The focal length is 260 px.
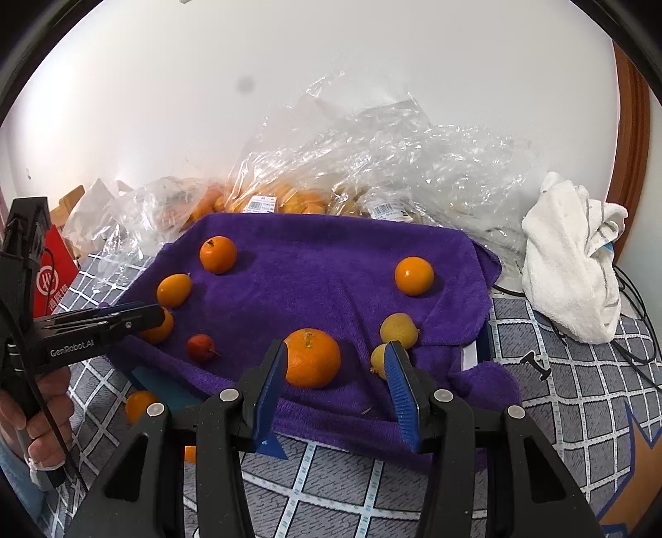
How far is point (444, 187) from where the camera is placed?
0.303 metres

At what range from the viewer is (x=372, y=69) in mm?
275

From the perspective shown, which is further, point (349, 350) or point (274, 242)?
point (274, 242)

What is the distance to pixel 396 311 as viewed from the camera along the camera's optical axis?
0.209 meters

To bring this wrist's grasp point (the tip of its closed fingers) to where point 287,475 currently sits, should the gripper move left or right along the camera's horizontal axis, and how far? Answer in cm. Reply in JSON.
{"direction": "left", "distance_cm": 3.0}

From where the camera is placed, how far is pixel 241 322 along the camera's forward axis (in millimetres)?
210

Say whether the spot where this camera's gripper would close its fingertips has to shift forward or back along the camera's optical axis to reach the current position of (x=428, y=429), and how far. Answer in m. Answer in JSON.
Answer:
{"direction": "back", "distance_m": 0.064}

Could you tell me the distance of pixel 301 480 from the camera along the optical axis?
4.61 inches

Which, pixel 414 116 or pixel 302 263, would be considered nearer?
pixel 302 263

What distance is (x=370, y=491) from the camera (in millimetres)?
109

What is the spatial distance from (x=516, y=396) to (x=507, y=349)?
2.88 inches

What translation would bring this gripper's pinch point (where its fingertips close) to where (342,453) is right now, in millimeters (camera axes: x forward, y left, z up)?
(1, -3, -68)

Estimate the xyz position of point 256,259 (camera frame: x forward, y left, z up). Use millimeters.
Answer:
(280, 90, 26)

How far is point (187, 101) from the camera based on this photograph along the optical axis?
0.342 meters

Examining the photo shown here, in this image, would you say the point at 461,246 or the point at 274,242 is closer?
the point at 461,246

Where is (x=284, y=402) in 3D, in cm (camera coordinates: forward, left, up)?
(12.4, 2.7, -6.4)

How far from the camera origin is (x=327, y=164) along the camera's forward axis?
345 millimetres

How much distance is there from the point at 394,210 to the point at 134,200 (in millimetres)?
424

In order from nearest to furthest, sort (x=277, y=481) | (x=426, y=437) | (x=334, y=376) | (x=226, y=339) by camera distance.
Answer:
(x=426, y=437) < (x=277, y=481) < (x=334, y=376) < (x=226, y=339)

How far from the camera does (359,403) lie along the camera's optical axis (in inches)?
5.92

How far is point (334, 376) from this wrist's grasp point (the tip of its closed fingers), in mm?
47

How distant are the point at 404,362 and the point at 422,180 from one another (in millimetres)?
278

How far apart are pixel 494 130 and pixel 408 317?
33.9 centimetres

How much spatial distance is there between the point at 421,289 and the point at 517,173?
233 mm

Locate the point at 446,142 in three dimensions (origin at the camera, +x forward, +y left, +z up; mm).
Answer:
(271, -143, 180)

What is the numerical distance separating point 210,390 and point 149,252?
28.8cm

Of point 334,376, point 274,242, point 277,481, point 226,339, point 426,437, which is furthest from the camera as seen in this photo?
point 274,242
